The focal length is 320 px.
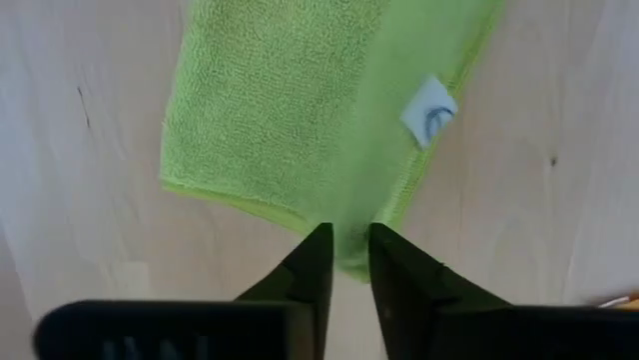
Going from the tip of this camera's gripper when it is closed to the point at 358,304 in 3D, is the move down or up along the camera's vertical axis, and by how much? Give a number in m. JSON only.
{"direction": "down", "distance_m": 0.053}

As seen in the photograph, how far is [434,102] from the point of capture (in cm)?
15.4

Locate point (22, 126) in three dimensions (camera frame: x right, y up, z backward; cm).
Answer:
(-17.6, 3.3, -18.7)

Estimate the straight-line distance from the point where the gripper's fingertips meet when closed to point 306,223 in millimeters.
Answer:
71

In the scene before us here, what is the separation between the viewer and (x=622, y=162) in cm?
16.1

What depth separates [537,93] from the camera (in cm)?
15.7

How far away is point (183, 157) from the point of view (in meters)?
0.167

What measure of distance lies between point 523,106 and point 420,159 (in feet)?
0.185

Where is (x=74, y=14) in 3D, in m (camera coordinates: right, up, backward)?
(-0.132, 0.090, -0.170)

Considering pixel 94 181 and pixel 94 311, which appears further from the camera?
pixel 94 181

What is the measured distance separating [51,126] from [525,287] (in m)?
0.286

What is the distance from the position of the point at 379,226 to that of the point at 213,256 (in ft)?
0.420

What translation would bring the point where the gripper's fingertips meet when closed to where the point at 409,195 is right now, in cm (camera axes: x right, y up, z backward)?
(3.7, 1.2, -6.3)

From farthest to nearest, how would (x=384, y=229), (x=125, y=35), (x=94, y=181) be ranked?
1. (x=94, y=181)
2. (x=125, y=35)
3. (x=384, y=229)

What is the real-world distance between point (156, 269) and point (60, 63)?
0.129m

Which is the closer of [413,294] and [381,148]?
[413,294]

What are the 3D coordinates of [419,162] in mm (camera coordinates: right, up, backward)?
(50, 10, -166)

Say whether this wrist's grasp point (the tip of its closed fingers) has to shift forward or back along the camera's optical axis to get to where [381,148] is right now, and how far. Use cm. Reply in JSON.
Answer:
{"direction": "forward", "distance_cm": 5.2}

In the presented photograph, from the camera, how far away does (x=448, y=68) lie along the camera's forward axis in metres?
0.152

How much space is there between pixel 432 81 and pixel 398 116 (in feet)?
0.073

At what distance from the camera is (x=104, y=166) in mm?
188

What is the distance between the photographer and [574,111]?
0.158 meters

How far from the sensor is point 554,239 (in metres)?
0.172

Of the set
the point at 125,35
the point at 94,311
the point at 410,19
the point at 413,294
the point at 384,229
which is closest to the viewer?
the point at 94,311

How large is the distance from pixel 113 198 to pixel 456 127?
199 millimetres

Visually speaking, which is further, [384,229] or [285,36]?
[285,36]

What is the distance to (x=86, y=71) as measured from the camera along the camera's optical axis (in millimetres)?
177
